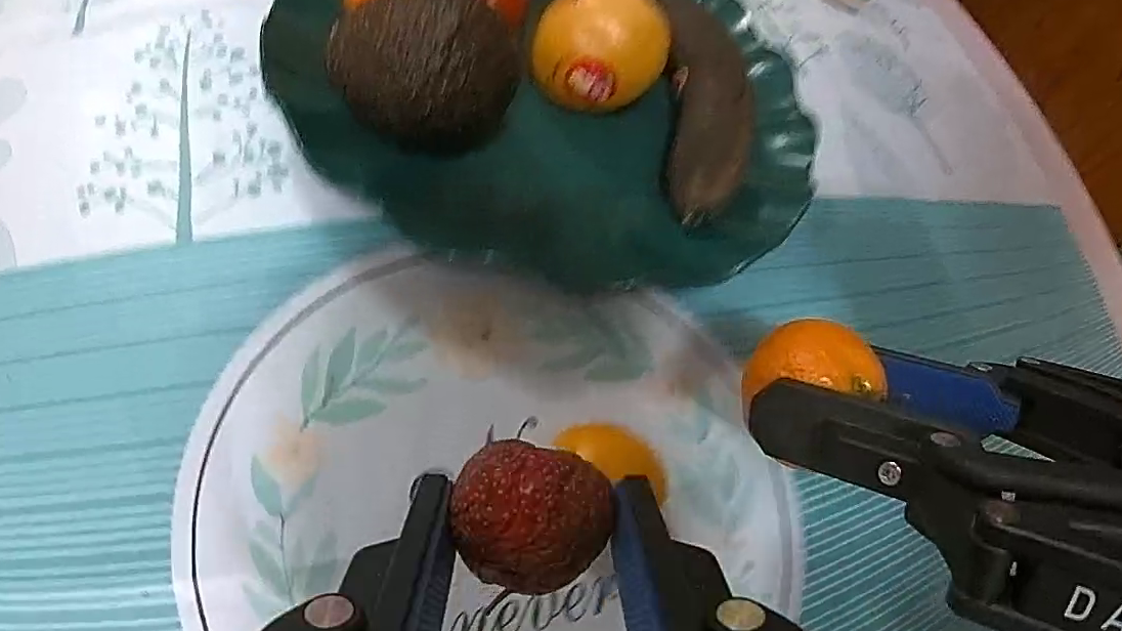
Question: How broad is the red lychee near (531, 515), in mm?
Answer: Around 31 millimeters, I'd say.

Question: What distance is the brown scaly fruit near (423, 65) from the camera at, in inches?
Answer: 7.1 inches or so.

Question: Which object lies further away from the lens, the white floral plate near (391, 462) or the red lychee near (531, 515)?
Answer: The white floral plate.

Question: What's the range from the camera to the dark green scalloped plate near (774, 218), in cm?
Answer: Roughly 23.3 centimeters.

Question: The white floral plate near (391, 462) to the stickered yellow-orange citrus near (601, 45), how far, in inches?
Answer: approx 6.5 inches

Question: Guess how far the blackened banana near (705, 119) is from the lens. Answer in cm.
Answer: It's 23.0 centimeters away.

